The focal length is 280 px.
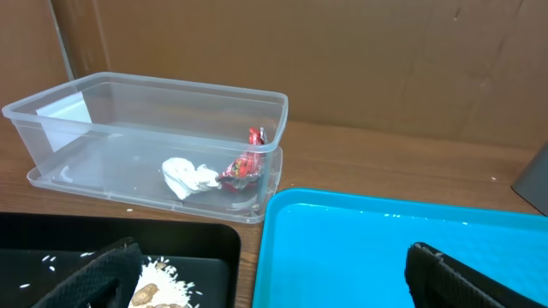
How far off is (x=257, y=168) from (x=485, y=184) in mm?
403

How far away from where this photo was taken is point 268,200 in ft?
1.177

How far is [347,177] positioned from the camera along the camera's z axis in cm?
43.8

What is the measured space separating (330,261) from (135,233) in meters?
0.199

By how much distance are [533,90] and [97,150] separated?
2.456 ft

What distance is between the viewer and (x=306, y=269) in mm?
281

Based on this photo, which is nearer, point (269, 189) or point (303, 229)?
point (303, 229)

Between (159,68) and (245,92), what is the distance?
0.884 feet

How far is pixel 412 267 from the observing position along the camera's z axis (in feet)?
0.304

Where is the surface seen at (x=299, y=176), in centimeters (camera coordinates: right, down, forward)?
(3.8, 3.3, 42.9)

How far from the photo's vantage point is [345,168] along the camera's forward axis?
46.1 cm

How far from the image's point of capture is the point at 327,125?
1.993 feet

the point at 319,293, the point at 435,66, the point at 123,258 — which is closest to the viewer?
the point at 123,258

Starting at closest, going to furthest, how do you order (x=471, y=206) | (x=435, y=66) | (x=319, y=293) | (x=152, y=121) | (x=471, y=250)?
1. (x=319, y=293)
2. (x=471, y=250)
3. (x=471, y=206)
4. (x=152, y=121)
5. (x=435, y=66)

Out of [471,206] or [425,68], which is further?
[425,68]

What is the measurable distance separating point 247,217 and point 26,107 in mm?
293

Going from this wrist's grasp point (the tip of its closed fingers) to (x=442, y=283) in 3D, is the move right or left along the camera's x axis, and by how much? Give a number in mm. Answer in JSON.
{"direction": "right", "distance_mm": 47}

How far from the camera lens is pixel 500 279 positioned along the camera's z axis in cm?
29.1

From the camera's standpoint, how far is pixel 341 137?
0.562 metres

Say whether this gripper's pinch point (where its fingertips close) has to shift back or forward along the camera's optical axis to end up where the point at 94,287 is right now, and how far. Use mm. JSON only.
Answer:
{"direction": "back", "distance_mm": 24}

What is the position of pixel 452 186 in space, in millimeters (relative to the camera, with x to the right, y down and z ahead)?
(285, 50, 443)

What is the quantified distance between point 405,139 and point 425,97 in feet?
0.296

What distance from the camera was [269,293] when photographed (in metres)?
0.254

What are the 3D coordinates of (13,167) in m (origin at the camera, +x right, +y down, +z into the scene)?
(-0.368, 0.017, 0.387)

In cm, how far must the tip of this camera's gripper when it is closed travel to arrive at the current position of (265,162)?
19.8

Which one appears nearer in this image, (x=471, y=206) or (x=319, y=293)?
(x=319, y=293)

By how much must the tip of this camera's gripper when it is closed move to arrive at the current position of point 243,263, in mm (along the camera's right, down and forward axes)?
(-31, 77, 190)
